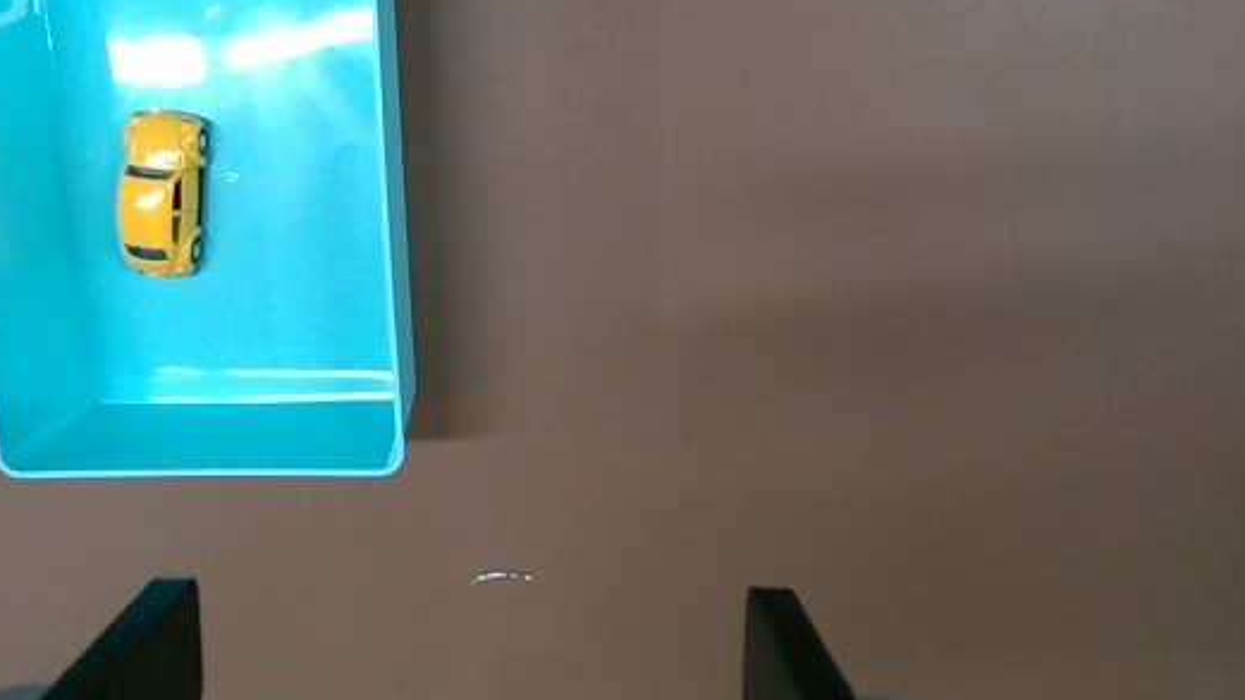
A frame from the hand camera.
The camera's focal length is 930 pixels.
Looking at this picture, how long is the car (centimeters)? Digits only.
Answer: 10.3
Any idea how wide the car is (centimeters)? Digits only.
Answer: 4.9
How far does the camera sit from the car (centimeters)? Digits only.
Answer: 56.7
